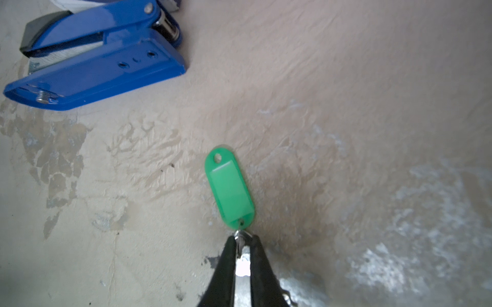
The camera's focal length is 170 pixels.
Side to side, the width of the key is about 2.2 cm.
